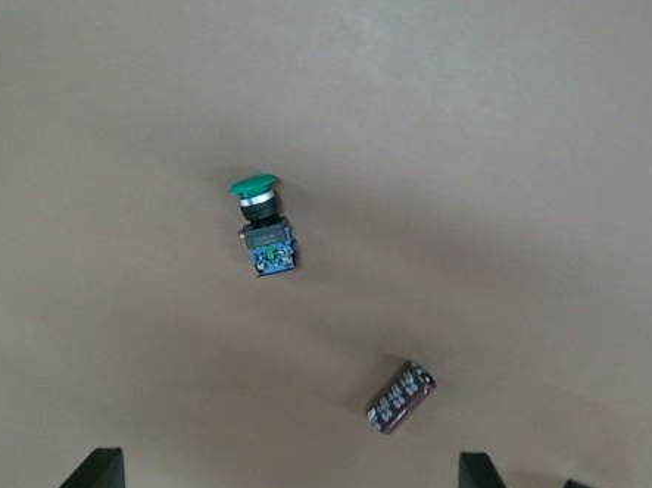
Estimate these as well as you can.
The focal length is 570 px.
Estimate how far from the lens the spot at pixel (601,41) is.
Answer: 16.7 inches.
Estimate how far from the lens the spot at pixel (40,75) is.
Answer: 18.8 inches.
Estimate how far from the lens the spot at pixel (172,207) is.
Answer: 19.3 inches.
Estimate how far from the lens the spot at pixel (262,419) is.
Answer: 20.7 inches.
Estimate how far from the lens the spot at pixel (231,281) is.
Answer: 19.7 inches.
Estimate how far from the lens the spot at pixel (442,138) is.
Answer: 17.9 inches.
